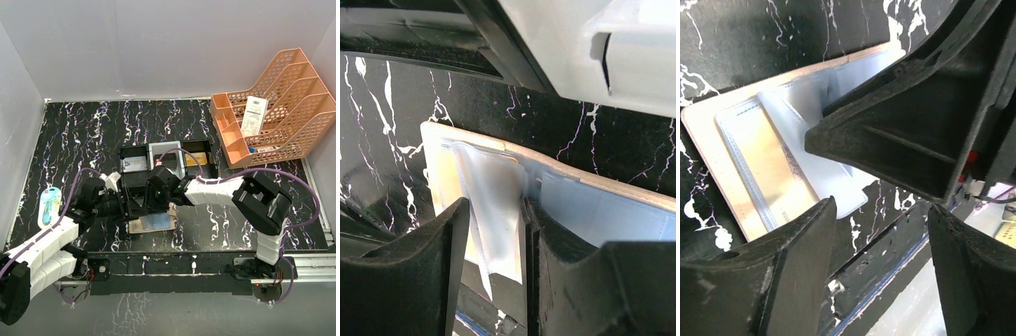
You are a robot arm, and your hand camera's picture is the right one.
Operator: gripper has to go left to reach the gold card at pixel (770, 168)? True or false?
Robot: True
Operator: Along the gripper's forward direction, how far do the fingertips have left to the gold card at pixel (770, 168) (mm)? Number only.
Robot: 17
